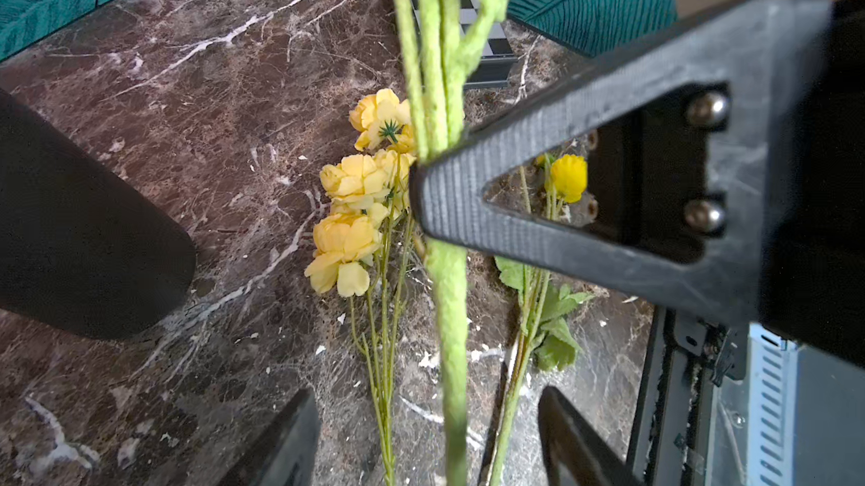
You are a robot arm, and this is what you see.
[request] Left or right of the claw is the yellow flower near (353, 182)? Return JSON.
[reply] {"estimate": "left"}
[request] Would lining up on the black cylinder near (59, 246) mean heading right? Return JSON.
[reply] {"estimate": false}
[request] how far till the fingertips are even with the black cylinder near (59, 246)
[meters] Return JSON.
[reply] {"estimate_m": 0.093}
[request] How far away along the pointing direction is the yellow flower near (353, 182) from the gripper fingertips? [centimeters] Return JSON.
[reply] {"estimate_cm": 20.4}
